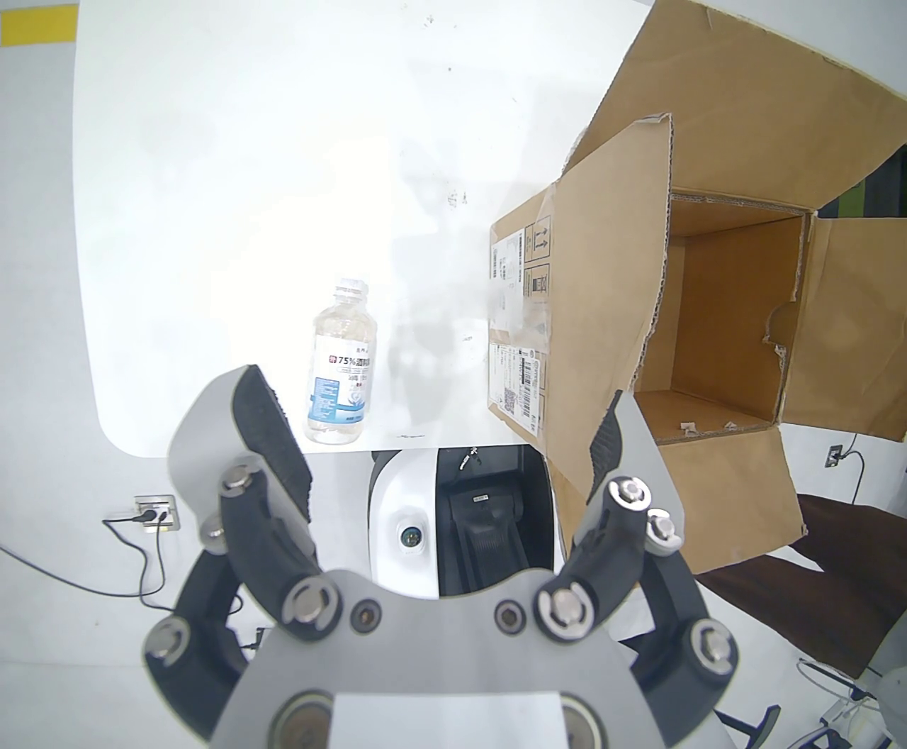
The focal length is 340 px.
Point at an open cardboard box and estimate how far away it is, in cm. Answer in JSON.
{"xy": [717, 318], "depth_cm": 43.1}
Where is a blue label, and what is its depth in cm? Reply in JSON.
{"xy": [340, 362], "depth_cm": 35.2}
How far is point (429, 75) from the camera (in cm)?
36.6
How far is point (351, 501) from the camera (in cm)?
108.6
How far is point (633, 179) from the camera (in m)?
0.17
